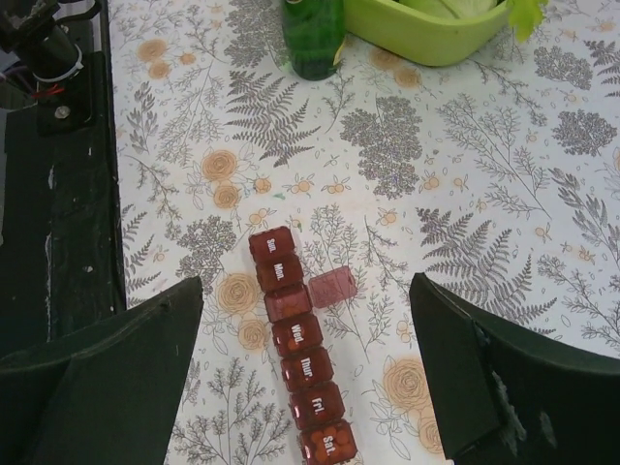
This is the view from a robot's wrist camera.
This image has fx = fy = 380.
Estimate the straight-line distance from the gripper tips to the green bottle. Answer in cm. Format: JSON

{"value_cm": 33.2}

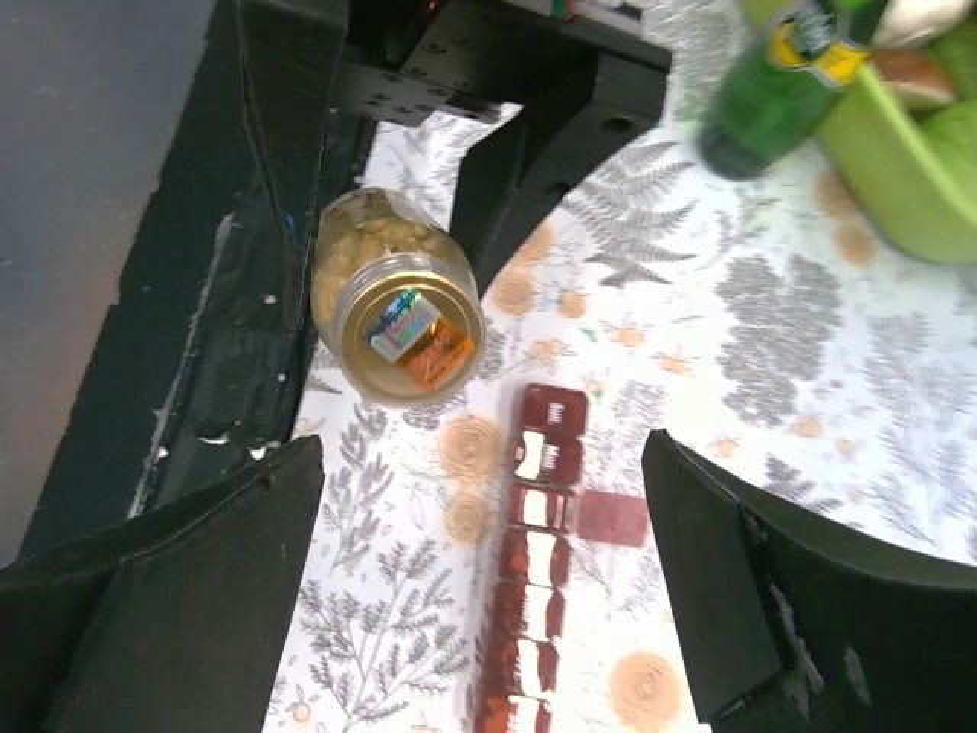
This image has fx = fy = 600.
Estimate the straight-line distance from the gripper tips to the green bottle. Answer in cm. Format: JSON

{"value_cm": 31.5}

